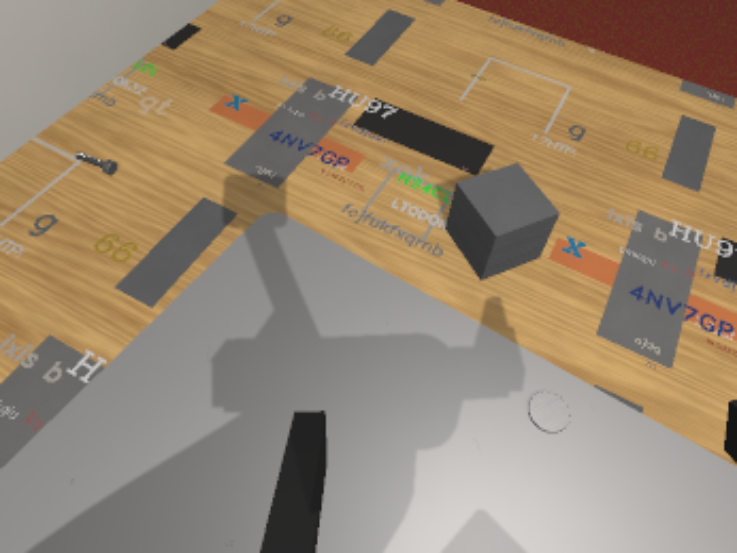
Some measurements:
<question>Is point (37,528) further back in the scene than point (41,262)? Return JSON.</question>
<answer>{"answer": false}</answer>
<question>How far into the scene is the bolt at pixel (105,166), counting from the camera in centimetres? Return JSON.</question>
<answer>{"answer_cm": 39.6}</answer>
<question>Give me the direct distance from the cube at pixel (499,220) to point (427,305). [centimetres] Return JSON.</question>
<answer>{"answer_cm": 6.4}</answer>
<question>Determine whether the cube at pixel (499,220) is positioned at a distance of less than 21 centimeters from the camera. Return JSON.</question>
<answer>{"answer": false}</answer>
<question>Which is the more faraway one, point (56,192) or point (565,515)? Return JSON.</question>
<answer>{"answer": "point (56,192)"}</answer>
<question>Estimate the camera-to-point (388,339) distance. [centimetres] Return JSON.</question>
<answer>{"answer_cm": 34.7}</answer>
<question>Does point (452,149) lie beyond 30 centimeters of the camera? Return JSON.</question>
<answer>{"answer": true}</answer>
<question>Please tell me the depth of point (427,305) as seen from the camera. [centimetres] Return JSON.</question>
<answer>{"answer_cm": 36.0}</answer>
